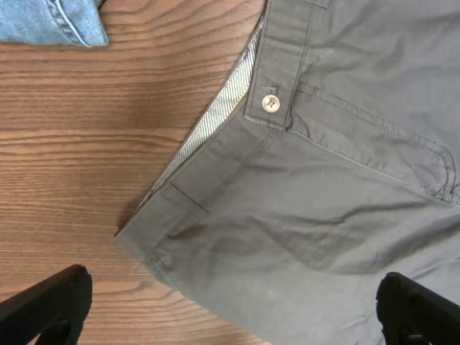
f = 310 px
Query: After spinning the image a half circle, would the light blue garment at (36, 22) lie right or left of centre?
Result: right
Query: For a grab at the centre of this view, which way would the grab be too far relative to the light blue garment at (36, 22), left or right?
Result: right
